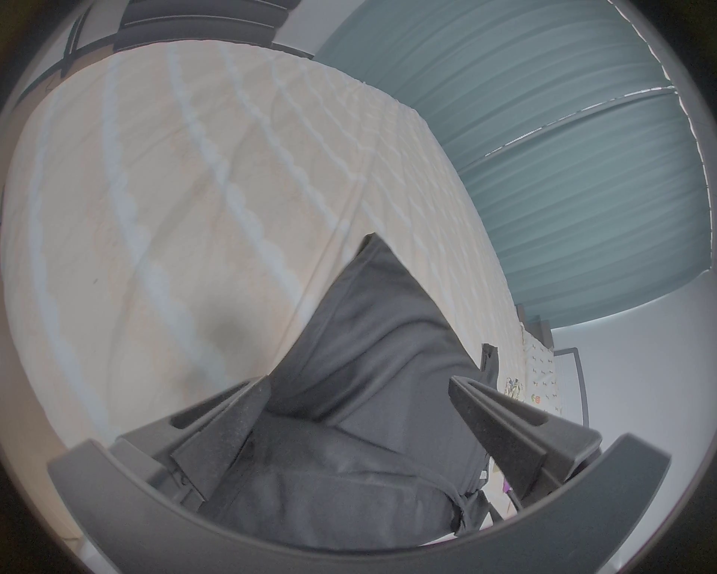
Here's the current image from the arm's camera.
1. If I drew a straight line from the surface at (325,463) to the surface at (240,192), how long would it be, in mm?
About 222mm
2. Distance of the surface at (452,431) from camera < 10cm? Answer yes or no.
No
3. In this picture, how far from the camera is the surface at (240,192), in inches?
About 5.2in
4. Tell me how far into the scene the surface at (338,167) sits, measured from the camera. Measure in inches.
About 8.8in
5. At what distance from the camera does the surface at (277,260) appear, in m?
About 0.143m
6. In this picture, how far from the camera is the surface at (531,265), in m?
About 1.244m
